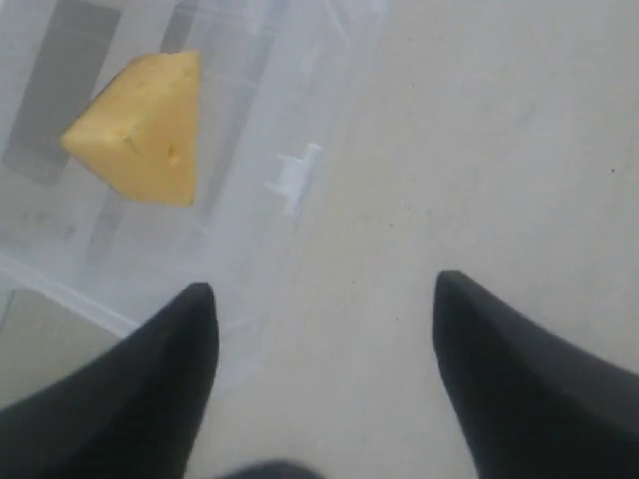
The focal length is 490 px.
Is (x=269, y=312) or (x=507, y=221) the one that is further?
(x=269, y=312)

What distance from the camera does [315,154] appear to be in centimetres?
38.4

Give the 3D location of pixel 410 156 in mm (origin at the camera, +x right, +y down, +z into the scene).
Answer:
(67, -44, 353)

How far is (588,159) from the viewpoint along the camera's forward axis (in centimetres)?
30.7

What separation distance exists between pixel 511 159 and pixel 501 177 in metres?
0.013

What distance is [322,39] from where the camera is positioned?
37.6 centimetres

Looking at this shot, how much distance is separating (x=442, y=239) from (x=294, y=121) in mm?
143

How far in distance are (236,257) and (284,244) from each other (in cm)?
3.8

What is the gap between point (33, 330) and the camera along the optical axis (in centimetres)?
47.7

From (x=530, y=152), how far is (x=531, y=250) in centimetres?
6.4

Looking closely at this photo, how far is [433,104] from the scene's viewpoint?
352 millimetres

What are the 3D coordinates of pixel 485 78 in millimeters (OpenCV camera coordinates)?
(116, -96, 340)

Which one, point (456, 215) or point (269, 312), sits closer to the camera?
point (456, 215)

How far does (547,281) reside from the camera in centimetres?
30.5

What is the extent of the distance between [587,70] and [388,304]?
199 millimetres

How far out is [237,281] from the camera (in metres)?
0.379

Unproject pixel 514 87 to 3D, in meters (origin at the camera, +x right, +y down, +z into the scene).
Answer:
(0.132, -0.087, 0.331)

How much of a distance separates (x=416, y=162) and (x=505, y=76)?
0.266 feet

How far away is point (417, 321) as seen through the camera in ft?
1.092

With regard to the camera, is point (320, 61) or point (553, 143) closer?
point (553, 143)

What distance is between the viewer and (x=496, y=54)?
1.115 ft
